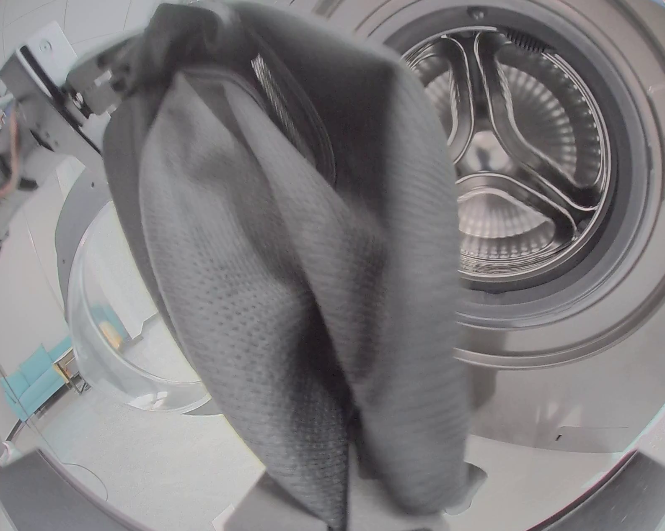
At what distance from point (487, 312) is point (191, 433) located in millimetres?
924

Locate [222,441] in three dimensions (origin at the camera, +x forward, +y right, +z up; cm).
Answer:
(49.7, -33.9, -53.5)

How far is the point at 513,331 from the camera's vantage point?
19.5cm

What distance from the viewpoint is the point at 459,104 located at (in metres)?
0.33

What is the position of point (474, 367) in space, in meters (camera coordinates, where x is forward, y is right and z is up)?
(0.243, 0.192, -0.135)

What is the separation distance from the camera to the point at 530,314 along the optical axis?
17.2cm

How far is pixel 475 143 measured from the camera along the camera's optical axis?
0.35 meters

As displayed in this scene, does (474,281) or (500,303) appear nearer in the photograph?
(500,303)

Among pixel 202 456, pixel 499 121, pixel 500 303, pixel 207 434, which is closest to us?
pixel 500 303

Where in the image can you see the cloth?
(289, 277)

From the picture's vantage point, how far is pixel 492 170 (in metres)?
0.35

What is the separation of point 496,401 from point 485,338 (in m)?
0.13

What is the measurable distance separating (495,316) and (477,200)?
30.9 cm

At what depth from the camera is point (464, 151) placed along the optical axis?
36.4 cm

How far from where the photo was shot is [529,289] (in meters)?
0.20

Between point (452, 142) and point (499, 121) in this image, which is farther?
point (452, 142)

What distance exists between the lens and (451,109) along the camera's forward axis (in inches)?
13.61
